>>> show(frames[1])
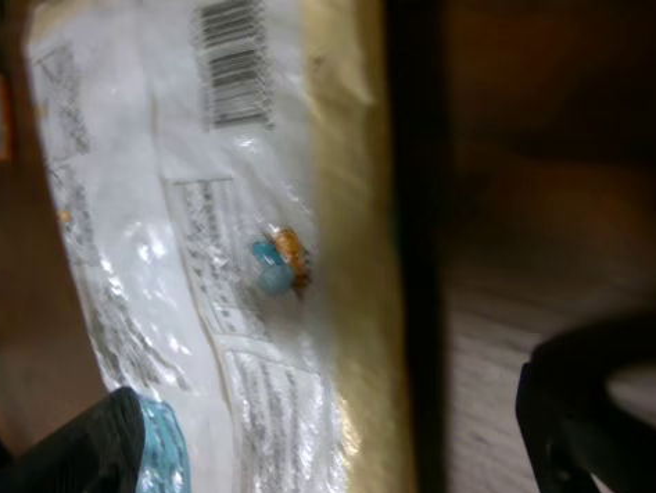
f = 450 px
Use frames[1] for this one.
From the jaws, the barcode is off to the left as seen in the photo.
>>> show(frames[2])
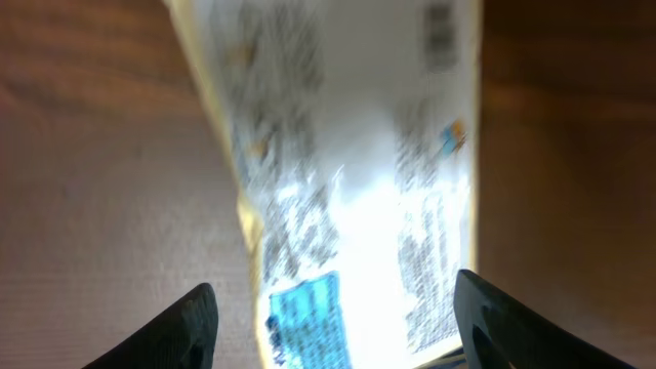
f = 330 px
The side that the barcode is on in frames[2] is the right.
